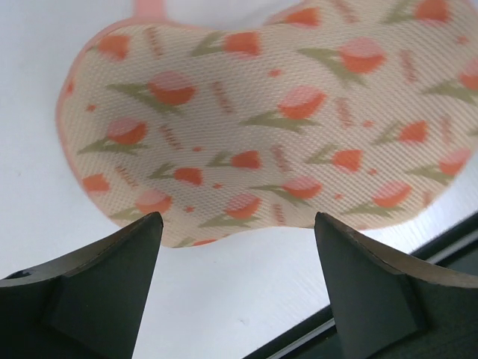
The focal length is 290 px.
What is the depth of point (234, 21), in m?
0.219
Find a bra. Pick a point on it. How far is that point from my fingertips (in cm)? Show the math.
Where the fingertips would meet: at (237, 218), depth: about 14.9 cm
Bra: at (336, 108), depth: about 18.8 cm
Forward = object depth - fingertip depth = 18.8 - 14.9 = 3.9 cm
Right of the fingertips: about 6.3 cm
Down from the fingertips: about -6.6 cm
Straight-line distance = sqrt(forward^2 + right^2 + down^2) = sqrt(3.9^2 + 6.3^2 + (-6.6)^2) = 9.9 cm
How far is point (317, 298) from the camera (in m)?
0.312
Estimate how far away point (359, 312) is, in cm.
9.5
